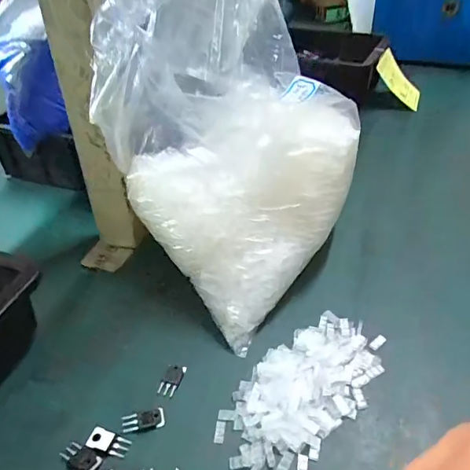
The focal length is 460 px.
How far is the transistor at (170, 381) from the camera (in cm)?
38.3
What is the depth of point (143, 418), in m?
0.354
